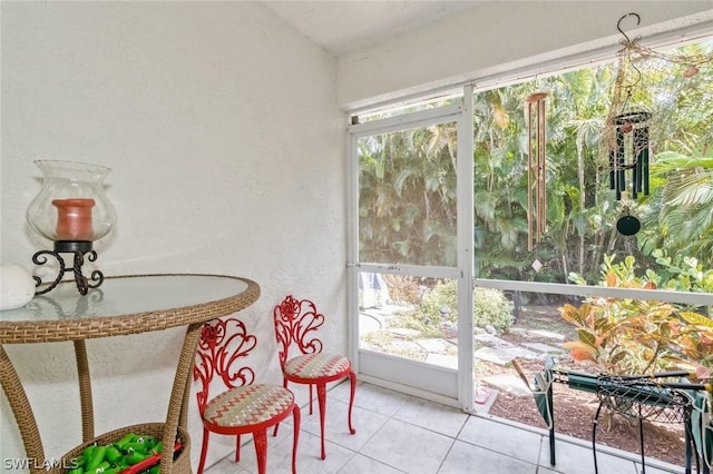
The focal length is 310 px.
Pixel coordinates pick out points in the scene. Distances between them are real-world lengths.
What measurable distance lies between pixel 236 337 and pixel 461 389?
5.10 feet

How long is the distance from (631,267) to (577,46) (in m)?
1.26

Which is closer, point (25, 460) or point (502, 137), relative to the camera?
point (25, 460)

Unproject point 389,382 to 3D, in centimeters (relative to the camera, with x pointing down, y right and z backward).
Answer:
(117, 26, -253)

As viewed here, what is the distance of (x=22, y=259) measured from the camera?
1130 mm

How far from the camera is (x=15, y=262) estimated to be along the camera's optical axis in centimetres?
111

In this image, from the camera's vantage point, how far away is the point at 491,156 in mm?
2135

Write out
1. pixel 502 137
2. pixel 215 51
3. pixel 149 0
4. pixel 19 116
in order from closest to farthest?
pixel 19 116
pixel 149 0
pixel 215 51
pixel 502 137

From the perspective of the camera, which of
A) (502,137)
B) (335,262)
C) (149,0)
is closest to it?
(149,0)

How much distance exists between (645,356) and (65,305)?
8.64 ft

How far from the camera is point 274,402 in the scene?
146cm

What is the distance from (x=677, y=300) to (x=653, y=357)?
1.21ft

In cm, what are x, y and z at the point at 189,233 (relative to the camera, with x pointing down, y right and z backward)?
(-2, -85, -161)

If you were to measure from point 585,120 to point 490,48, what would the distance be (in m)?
0.71

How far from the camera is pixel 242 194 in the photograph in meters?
1.86

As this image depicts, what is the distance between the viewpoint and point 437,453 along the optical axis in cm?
177

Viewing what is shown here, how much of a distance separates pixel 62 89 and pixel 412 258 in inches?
83.6

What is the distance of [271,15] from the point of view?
2.02 meters

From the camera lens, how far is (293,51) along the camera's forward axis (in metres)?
2.18

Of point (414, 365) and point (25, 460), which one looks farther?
point (414, 365)

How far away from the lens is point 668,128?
1.64 metres

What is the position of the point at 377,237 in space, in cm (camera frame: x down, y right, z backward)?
(0, 17, -261)
